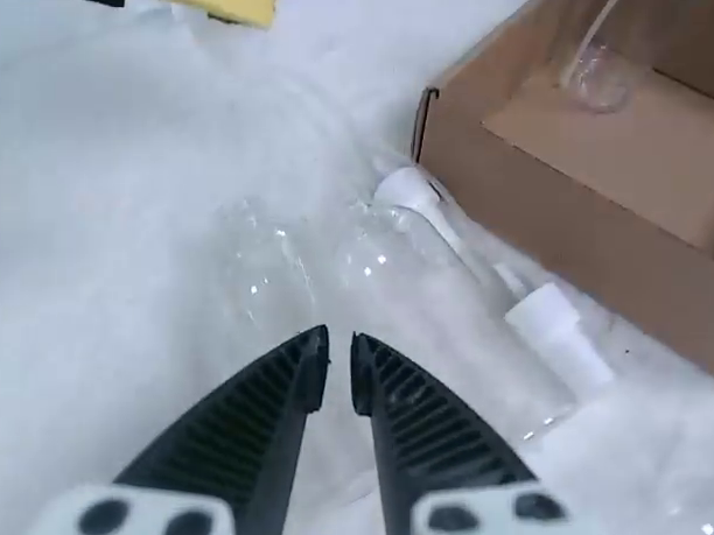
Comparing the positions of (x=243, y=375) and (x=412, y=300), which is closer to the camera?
(x=243, y=375)

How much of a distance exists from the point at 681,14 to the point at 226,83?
22.8 centimetres

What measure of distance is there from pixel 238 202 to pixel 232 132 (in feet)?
0.14

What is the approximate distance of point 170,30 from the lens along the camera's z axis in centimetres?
29.3

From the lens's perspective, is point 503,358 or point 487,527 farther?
point 503,358

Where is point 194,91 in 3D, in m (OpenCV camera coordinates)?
(-0.083, -0.089, 0.270)

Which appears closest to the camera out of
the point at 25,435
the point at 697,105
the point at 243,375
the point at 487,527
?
the point at 487,527

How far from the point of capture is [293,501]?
0.17m

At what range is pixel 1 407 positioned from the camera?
0.19 meters

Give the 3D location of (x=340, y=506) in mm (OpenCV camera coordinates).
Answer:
(-6, 79, 174)

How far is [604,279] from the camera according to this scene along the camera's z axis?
0.20m

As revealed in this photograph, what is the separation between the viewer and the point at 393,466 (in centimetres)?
8.9

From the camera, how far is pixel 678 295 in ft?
0.59

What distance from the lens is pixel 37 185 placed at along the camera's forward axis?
0.24 m

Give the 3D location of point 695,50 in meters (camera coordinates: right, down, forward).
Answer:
(0.168, -0.108, 0.259)

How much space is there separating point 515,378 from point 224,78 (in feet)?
0.67

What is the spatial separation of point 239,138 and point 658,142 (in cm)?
20.3

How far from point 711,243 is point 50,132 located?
305 mm

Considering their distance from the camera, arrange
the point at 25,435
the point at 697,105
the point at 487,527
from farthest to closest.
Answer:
the point at 697,105 → the point at 25,435 → the point at 487,527

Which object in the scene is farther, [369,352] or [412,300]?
[412,300]

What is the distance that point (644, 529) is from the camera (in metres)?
0.17

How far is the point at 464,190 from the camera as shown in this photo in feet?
0.73

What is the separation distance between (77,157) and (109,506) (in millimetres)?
214
